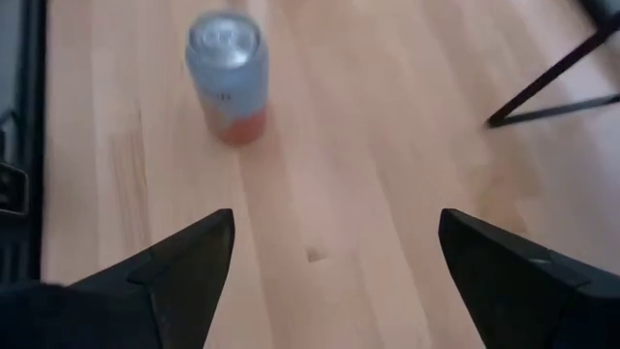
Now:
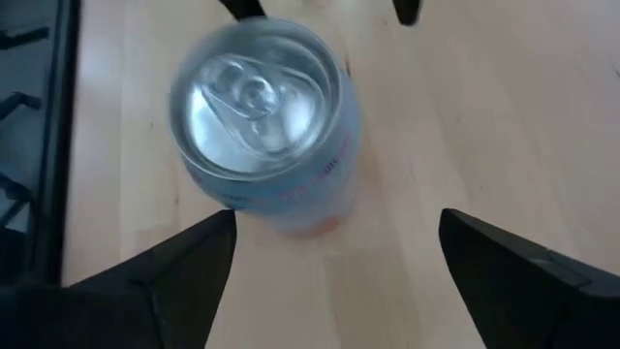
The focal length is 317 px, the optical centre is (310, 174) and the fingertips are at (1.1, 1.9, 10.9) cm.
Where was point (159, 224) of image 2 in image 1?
[126, 130]
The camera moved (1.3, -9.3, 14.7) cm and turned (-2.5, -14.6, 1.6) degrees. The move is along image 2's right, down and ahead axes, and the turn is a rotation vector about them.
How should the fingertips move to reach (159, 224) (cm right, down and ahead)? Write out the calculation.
Same point in image 1: (126, 130)
Lens distortion: small
Corrected for the turn = (126, 130) rotated by (2.5, 14.6, -1.6) degrees = (220, 125)
Disparity in y = 125 - 224 = -99 px
Pixels from centre = 125 - 174 = -49 px
Depth = (focal length × move down - pixels from centre × move ahead) / disparity = (317 × (-9.3) - (-49) × 14.7) / (-99) = (-2948.1 - (-720.3)) / (-99) = -2227.8 / (-99) = 22.5 cm
Right of the camera = (x - centre x) × depth / focal length = (159 - 310) × 22.5 / 317 = -10.7 cm
Down from the camera = (y - centre y) × depth / focal length = (224 - 174) × 22.5 / 317 = 3.5 cm
Offset = (right, down, depth) - fingertips = (-10.7, 3.5, 22.5) - (1.1, 1.9, 10.9) = (-11.8, 1.6, 11.6) cm
Between the fingers? no
